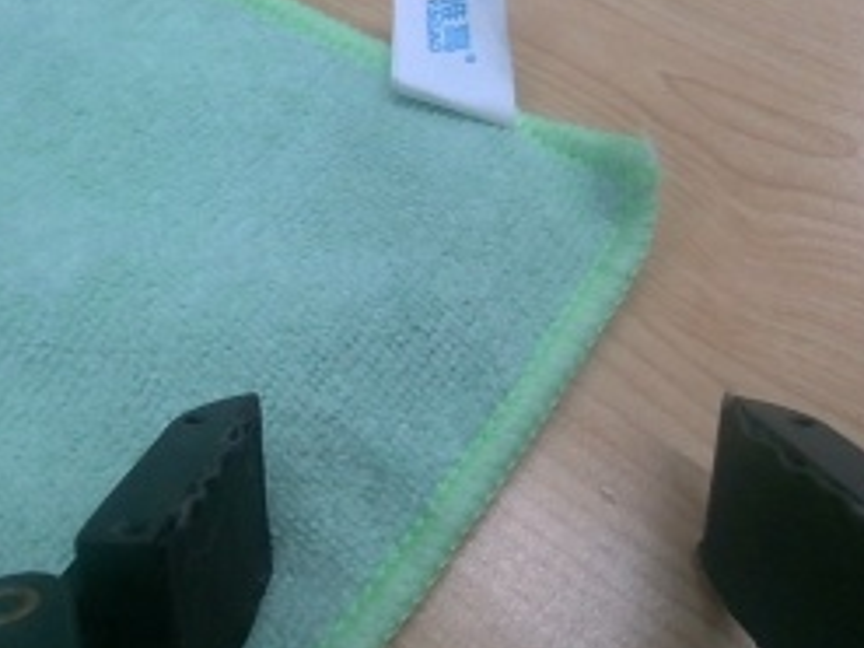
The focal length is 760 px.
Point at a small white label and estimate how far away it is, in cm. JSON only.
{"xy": [452, 40], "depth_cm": 14.3}
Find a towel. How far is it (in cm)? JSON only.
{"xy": [75, 208], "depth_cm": 11.9}
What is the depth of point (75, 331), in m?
0.10
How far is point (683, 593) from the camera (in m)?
0.10
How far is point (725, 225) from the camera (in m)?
0.13
